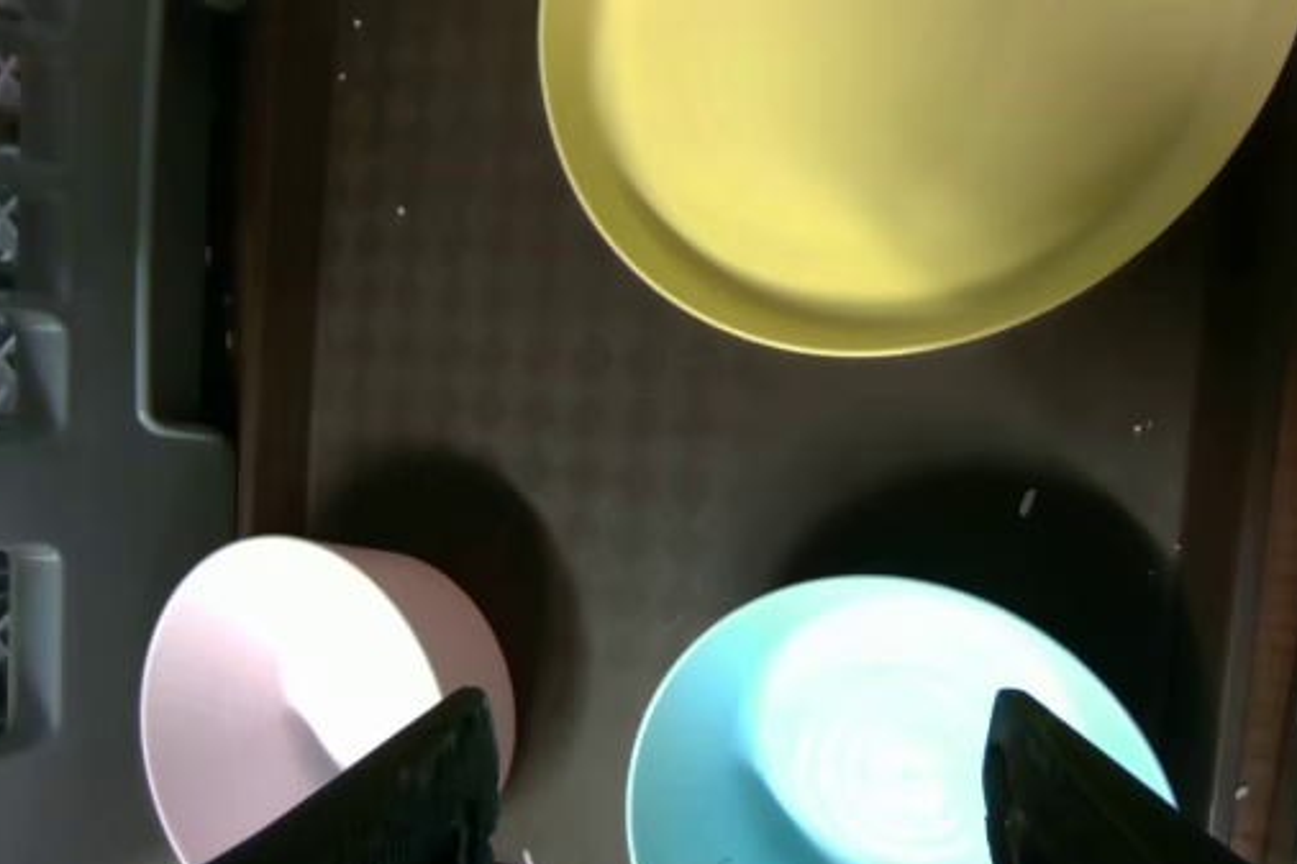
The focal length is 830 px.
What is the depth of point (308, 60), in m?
0.285
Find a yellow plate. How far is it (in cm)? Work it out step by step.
Pixel: (872, 170)
Opposite edges: (570, 178), (1211, 178)
Span in the image = 1211 - 570 = 641 px
Actual span: about 15.7 cm
Distance = focal length * actual span / span in the image = 830 * 15.7 / 641 = 20.3 cm
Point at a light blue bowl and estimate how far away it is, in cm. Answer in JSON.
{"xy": [803, 803], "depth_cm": 22.8}
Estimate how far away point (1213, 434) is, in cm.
19.3
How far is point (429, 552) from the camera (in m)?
0.273
